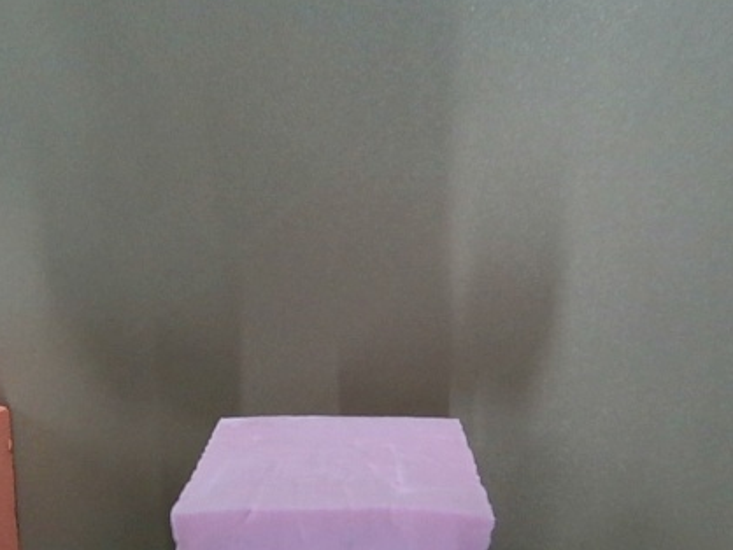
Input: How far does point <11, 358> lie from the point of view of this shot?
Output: Close to 20.7 centimetres.
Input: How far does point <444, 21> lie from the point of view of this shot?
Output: Close to 18.4 centimetres.
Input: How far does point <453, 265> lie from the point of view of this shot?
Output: Close to 19.0 centimetres.
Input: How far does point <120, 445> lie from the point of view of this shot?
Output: Close to 20.5 centimetres.
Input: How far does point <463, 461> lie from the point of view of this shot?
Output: Close to 14.8 centimetres.
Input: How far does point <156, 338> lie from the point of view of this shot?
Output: Close to 20.1 centimetres.
